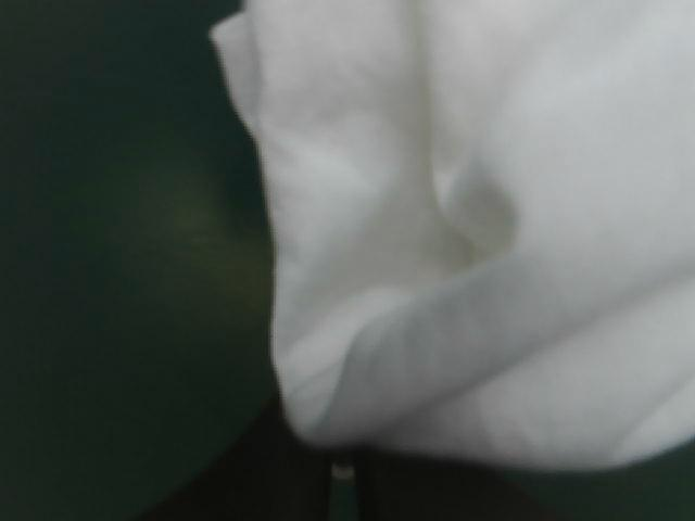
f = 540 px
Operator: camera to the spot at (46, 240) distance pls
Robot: 13.5cm
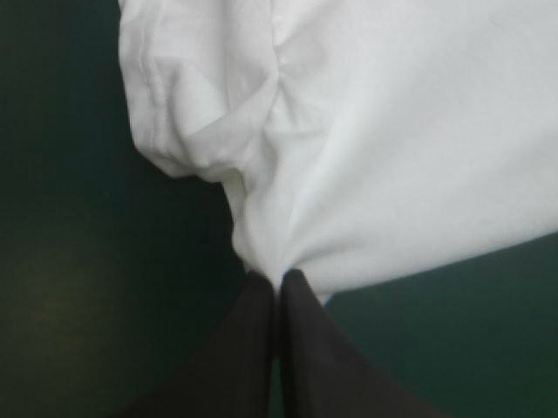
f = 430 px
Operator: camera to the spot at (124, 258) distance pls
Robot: 20.2cm
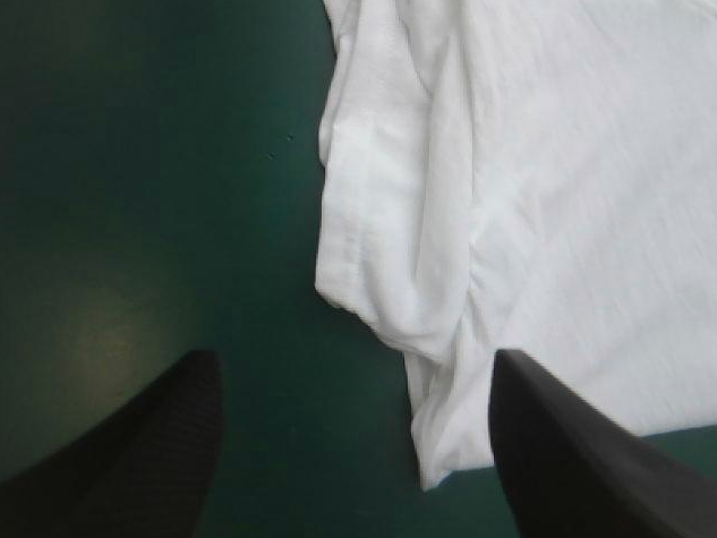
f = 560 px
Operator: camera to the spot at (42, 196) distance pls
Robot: 27.1cm
